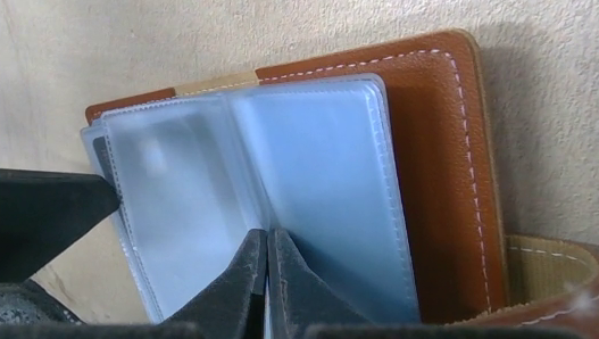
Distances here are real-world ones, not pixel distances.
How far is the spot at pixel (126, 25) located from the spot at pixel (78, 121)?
Between the spot at pixel (126, 25) and the spot at pixel (78, 121), the distance is 66 mm.
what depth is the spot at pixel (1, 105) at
From the lens, the spot at pixel (1, 105) is about 265 mm away.
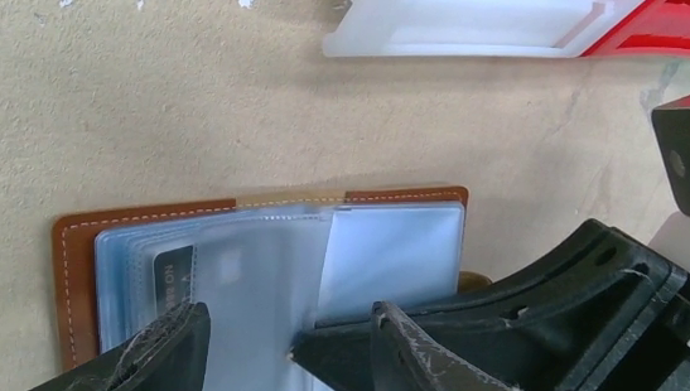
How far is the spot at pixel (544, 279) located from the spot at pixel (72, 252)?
Between the spot at pixel (544, 279) and the spot at pixel (72, 252), the distance is 155 mm.
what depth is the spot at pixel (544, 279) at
From the lens, the spot at pixel (544, 279) is about 193 mm away.
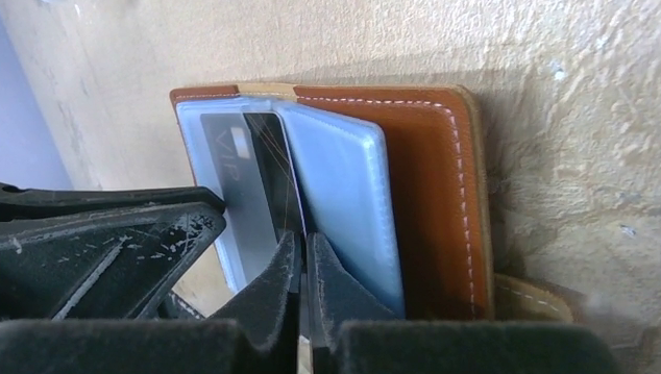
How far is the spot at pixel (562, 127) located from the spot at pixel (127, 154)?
Between the spot at pixel (562, 127) and the spot at pixel (127, 154), the distance is 308 mm.
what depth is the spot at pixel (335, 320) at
From the lens, the spot at pixel (335, 320) is about 77 mm away.
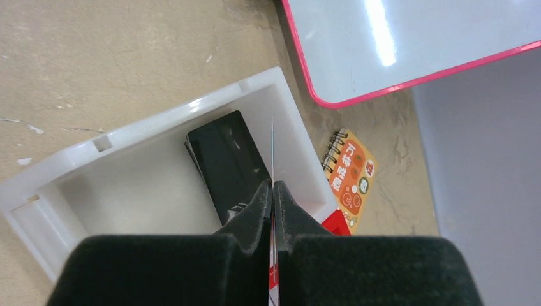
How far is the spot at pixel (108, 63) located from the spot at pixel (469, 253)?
Between the spot at pixel (108, 63) and the spot at pixel (469, 253), the distance is 563 mm.
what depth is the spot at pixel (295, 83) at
From the lens, the spot at pixel (295, 83) is about 306 mm away.
